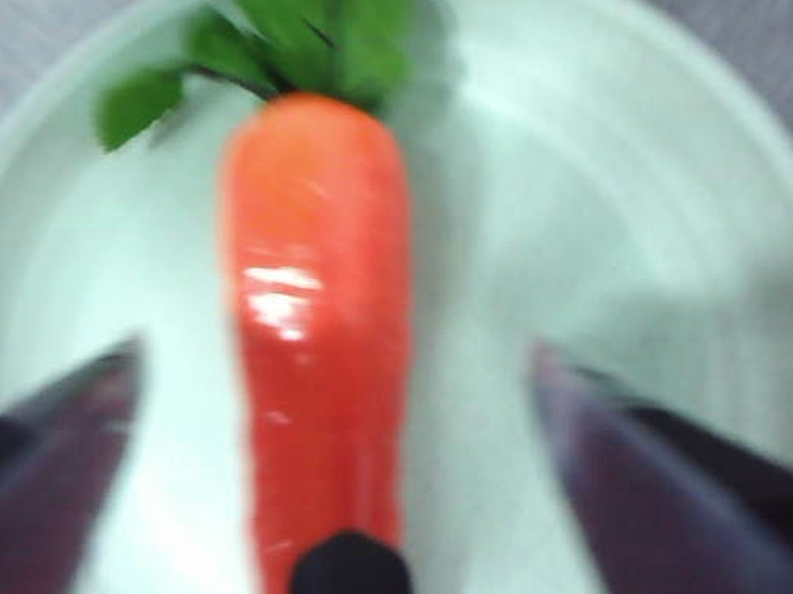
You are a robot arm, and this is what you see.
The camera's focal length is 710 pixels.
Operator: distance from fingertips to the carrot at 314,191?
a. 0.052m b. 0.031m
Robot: b
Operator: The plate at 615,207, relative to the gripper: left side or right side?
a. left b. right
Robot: b
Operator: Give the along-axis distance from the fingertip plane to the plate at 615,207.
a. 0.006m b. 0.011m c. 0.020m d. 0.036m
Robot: d
